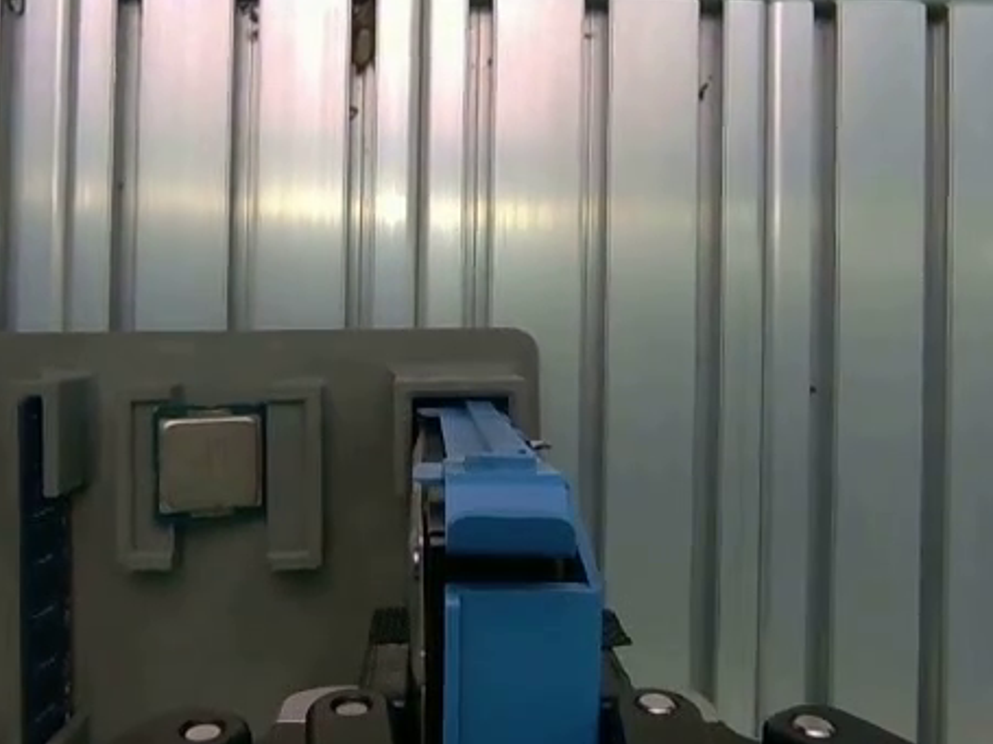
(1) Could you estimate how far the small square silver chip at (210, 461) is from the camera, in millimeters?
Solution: 275
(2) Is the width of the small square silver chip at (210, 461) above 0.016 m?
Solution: yep
